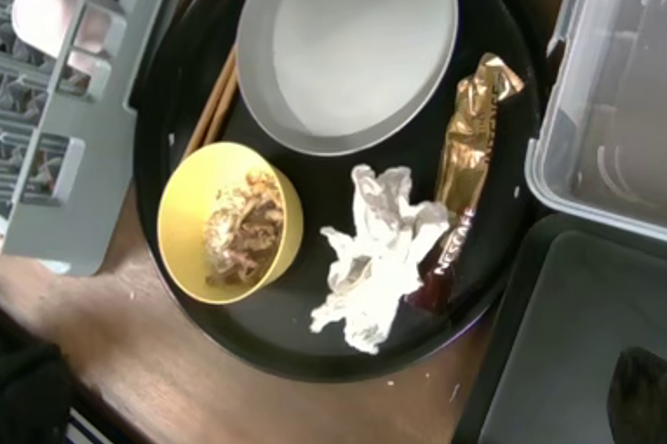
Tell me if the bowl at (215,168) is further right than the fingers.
No.

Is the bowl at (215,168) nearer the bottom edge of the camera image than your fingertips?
No.

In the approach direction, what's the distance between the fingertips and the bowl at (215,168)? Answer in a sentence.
I'd say 13.3 inches.

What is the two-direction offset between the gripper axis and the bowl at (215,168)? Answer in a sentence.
It's 3.9 inches to the left and 4.6 inches down.

